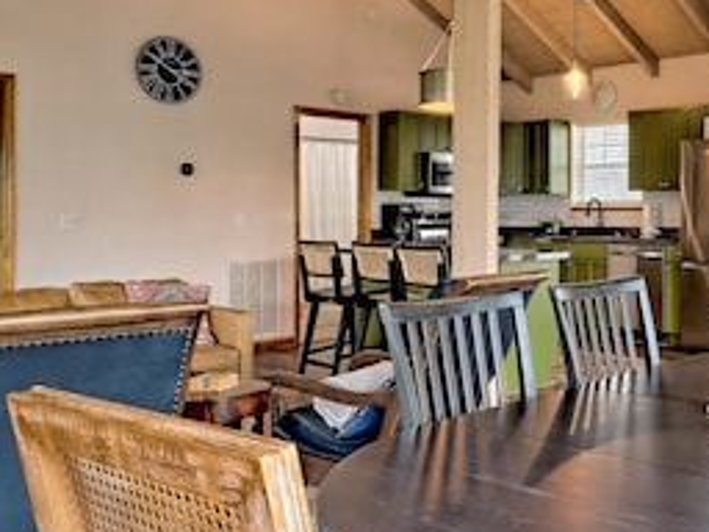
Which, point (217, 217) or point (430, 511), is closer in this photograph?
point (430, 511)

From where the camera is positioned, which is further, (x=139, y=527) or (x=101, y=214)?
(x=101, y=214)

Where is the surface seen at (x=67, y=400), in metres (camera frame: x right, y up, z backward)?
(-0.28, -0.13, -1.01)

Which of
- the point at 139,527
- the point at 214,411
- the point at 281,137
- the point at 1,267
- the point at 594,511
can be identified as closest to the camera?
the point at 139,527

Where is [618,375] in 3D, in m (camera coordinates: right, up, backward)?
(0.71, -0.29, -2.39)

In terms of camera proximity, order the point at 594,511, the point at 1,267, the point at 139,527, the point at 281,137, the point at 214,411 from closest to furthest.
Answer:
1. the point at 139,527
2. the point at 594,511
3. the point at 214,411
4. the point at 1,267
5. the point at 281,137

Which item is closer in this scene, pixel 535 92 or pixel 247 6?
pixel 247 6

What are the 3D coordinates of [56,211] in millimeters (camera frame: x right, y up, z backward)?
(-1976, 396, -6747)

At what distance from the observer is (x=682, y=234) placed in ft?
23.8

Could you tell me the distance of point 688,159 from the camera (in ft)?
23.3

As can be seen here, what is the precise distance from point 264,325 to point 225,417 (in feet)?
14.3

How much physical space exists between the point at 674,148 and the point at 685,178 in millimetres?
565

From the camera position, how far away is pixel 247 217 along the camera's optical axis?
7.64 metres

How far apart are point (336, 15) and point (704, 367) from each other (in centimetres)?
621

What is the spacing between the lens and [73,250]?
683 centimetres

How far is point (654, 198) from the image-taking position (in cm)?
802

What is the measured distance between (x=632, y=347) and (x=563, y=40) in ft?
20.5

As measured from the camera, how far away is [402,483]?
153cm

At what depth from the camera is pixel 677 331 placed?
23.9 feet

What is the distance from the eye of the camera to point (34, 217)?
6631mm

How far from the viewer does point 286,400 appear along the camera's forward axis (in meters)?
3.64

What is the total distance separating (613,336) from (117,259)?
515 centimetres

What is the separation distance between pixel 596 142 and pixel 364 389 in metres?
6.23
